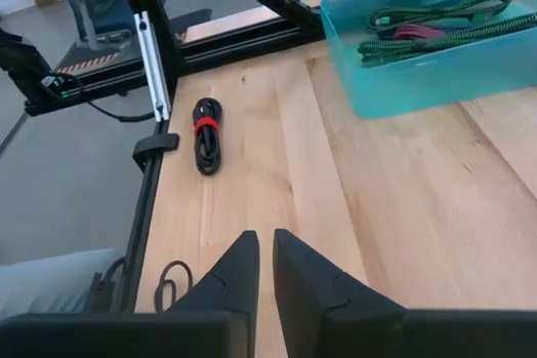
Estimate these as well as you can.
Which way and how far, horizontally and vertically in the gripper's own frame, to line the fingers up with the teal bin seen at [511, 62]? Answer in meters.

You'd move 0.247 meters right and 0.057 meters up.

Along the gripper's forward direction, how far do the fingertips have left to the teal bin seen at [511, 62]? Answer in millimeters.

234 millimeters forward.

